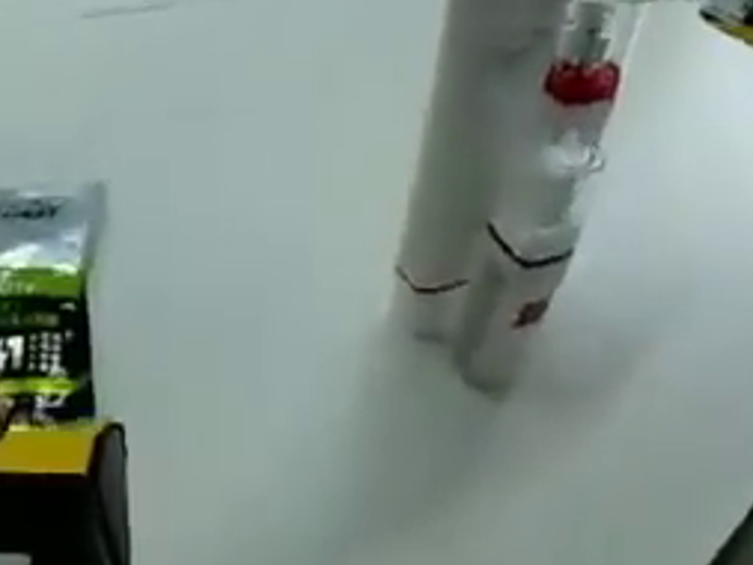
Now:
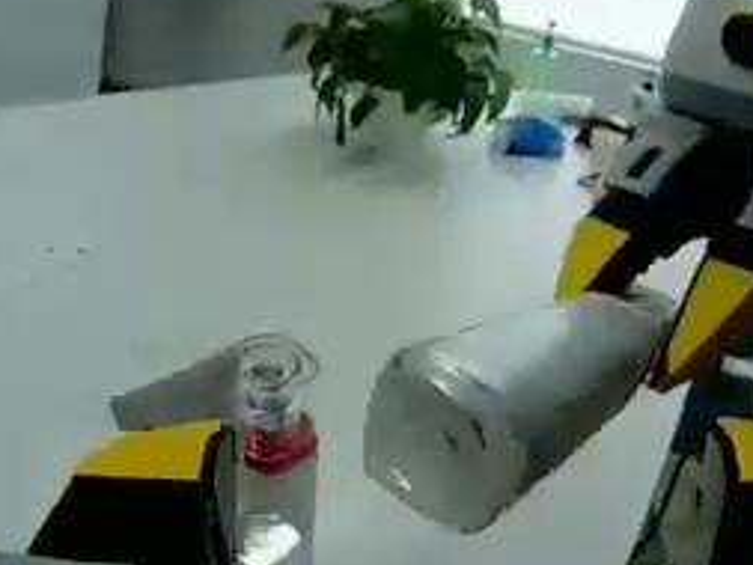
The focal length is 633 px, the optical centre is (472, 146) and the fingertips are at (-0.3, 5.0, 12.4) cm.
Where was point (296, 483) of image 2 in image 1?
[587, 122]
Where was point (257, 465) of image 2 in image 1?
[557, 92]
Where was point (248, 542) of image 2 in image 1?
[543, 153]
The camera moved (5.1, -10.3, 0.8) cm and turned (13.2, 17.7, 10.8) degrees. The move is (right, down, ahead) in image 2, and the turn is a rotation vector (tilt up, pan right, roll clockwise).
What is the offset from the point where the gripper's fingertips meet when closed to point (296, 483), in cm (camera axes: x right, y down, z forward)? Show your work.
In image 1: (587, 122)
Lens distortion: too large to triangulate
Estimated depth ≈ 25.6 cm
Right of the camera ≈ -8.2 cm
Down from the camera ≈ 15.7 cm
From the fingertips = (right, down, depth) - fingertips = (-8.2, 15.7, 25.6) - (-0.3, 5.0, 12.4) = (-7.9, 10.7, 13.2) cm
Would the fingertips close on that exact spot? no
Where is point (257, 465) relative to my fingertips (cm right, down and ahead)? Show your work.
In image 1: (557, 92)
Lens distortion: too large to triangulate
Estimated depth ≈ 24.1 cm
Right of the camera ≈ -9.5 cm
Down from the camera ≈ 14.0 cm
From the fingertips = (right, down, depth) - fingertips = (-9.5, 14.0, 24.1) - (-0.3, 5.0, 12.4) = (-9.2, 9.0, 11.7) cm
Would the fingertips close on that exact spot? no
